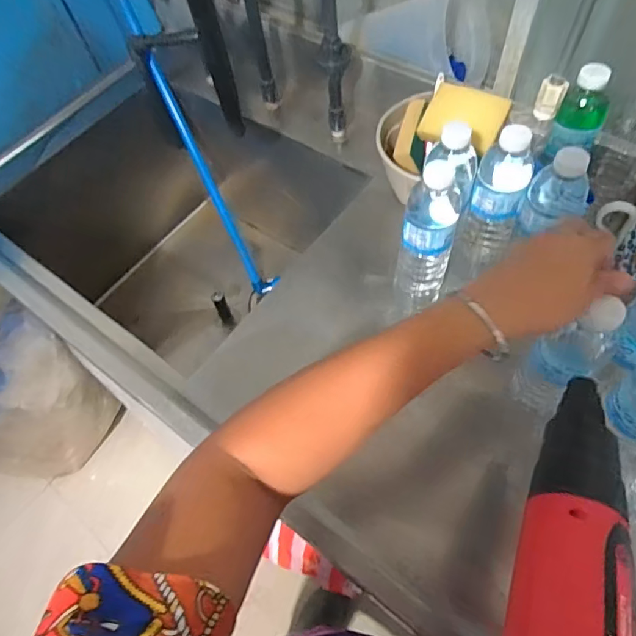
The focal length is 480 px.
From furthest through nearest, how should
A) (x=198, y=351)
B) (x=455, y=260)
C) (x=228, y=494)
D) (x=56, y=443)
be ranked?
(x=56, y=443) > (x=198, y=351) > (x=455, y=260) > (x=228, y=494)

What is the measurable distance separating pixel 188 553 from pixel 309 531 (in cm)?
28.1

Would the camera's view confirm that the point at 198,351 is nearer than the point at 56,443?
Yes

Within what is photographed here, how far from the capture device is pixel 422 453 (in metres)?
0.786

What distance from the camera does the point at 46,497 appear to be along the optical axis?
1.320m

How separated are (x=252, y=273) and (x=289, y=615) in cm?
81.8

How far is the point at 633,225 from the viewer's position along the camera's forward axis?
57.9cm

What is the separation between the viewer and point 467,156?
51.8 centimetres

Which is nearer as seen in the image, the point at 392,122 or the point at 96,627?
the point at 96,627

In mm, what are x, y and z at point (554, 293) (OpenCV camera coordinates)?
(174, -18, 354)

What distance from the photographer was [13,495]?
51.47 inches

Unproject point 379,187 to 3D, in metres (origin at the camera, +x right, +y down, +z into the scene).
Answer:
(0.093, -0.196, 0.725)

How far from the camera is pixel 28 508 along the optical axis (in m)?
1.324

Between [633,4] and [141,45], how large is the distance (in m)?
0.760

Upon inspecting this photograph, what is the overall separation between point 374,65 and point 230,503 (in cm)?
69.2

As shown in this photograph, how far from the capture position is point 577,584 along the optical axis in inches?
11.31

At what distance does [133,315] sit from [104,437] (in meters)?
0.498

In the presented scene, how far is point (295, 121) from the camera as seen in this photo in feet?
2.825

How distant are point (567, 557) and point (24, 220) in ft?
2.903

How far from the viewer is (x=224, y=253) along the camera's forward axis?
42.86 inches

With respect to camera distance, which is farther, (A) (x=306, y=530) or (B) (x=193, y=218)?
(B) (x=193, y=218)

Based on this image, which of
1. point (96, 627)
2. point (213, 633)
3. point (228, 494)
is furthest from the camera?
point (228, 494)

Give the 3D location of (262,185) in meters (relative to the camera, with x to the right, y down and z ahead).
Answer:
(-0.130, -0.309, 1.122)
